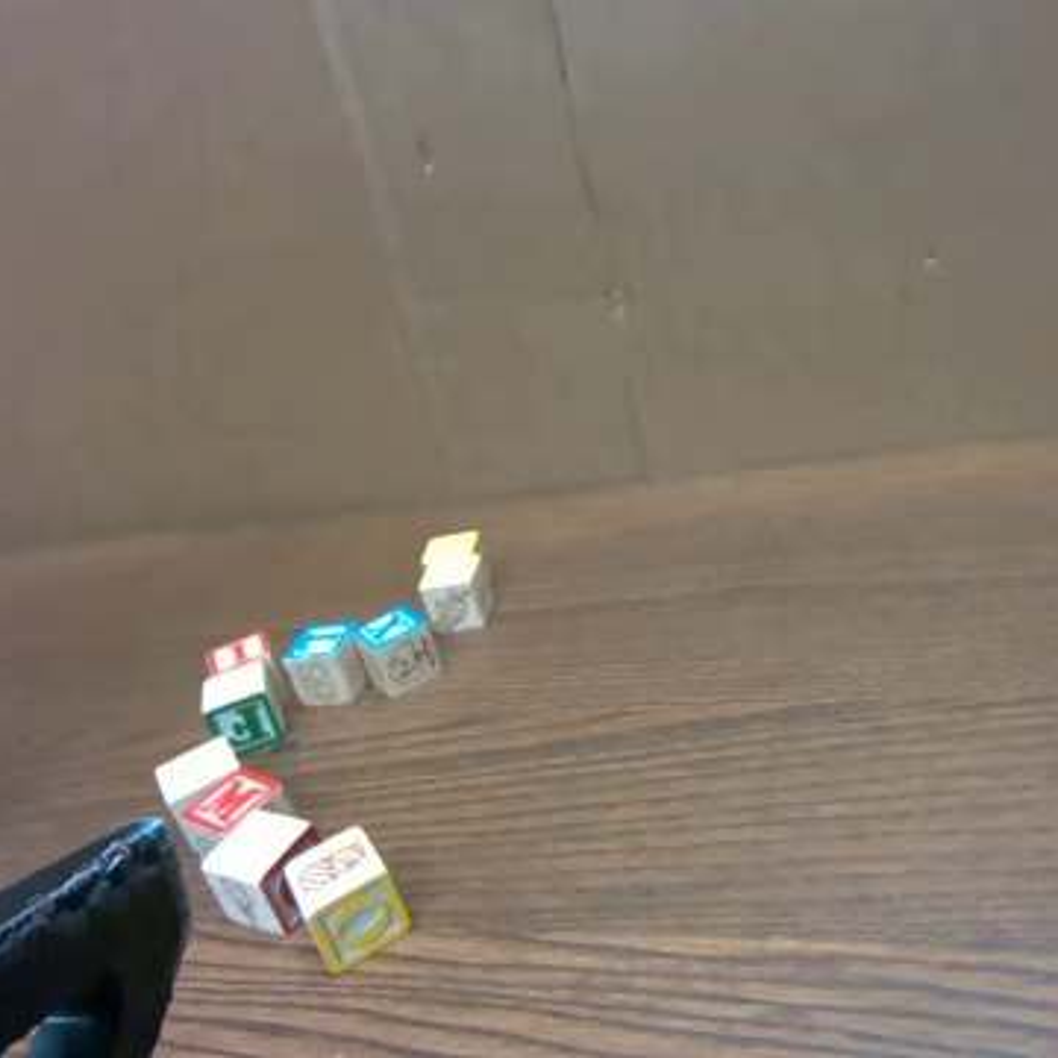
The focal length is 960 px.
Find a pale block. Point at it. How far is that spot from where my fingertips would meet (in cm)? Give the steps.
Where the fingertips would meet: at (636, 875), depth ≈ 9.5 cm
Pale block: at (395, 636), depth ≈ 46.8 cm
Forward = object depth − fingertip depth = 46.8 − 9.5 = 37.3 cm
Right of the fingertips ≈ -11.9 cm
Down from the fingertips ≈ 2.0 cm
Distance = √(forward² + right² + down²) = √(37.3² + (-11.9)² + 2.0²) = 39.2 cm
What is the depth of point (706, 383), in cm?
61.5
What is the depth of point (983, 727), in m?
0.370
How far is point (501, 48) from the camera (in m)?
0.547
